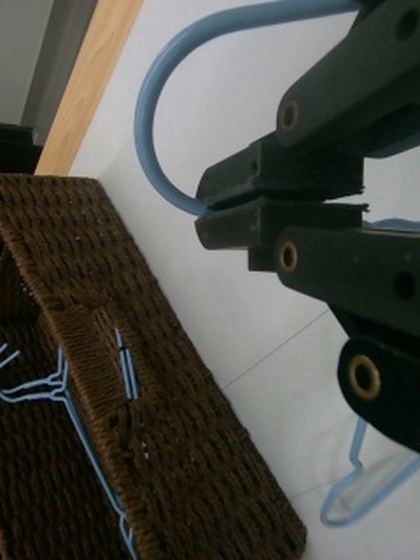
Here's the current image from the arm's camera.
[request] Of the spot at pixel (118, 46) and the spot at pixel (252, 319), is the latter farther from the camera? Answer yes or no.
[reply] No
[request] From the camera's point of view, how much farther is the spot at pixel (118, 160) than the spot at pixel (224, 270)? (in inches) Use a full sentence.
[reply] The difference in camera distance, the spot at pixel (118, 160) minus the spot at pixel (224, 270), is 2.6 inches.
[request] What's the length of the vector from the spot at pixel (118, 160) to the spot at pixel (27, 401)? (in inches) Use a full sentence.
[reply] In the real scene, the spot at pixel (118, 160) and the spot at pixel (27, 401) are separated by 12.5 inches, point to point.
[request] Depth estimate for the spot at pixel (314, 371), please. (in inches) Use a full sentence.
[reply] In this image, the depth of the spot at pixel (314, 371) is roughly 10.4 inches.
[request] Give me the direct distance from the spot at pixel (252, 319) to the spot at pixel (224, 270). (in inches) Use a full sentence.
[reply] Measured in 3D, the distance from the spot at pixel (252, 319) to the spot at pixel (224, 270) is 1.7 inches.
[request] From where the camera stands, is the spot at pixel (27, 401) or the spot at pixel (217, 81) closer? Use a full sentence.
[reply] For the spot at pixel (27, 401) versus the spot at pixel (217, 81), closer to the camera is the spot at pixel (217, 81).
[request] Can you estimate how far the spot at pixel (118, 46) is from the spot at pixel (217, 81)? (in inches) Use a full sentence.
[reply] The straight-line distance between the spot at pixel (217, 81) and the spot at pixel (118, 46) is 6.6 inches.
